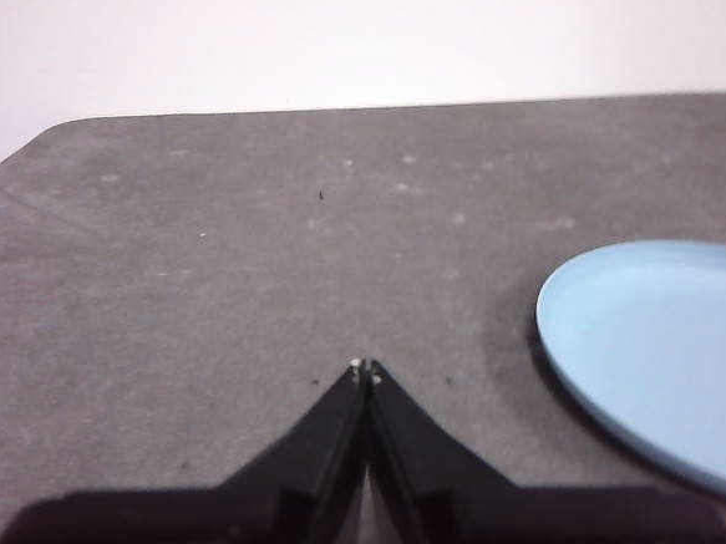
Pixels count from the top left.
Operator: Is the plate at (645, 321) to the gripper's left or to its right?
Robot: Right for the plate at (645, 321).
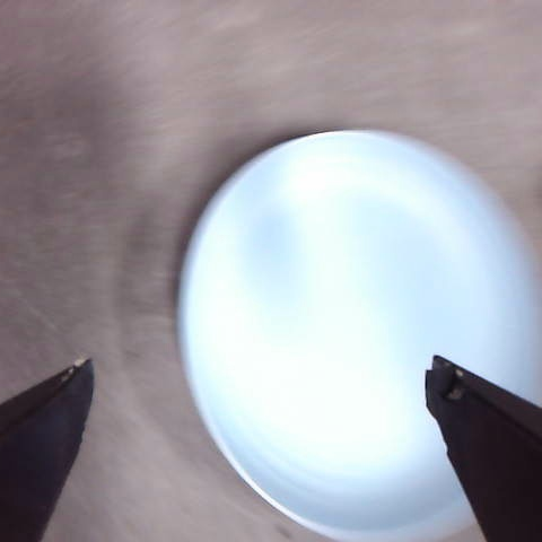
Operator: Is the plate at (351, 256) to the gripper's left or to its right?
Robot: Right for the plate at (351, 256).
